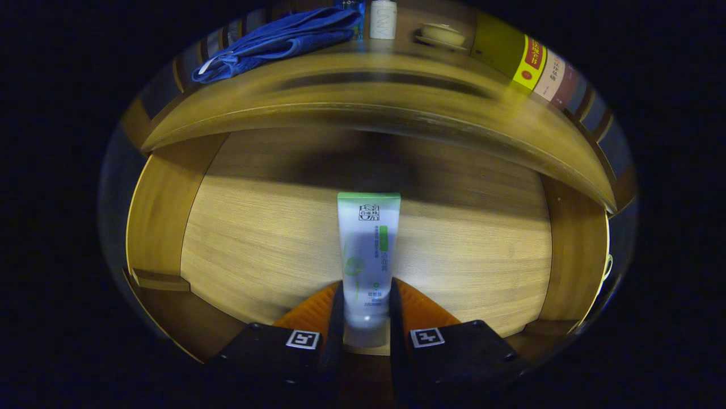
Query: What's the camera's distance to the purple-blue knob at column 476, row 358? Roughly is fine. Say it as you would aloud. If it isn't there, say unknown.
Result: unknown
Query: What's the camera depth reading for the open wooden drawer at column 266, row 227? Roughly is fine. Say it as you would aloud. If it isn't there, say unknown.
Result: Fourteen centimetres
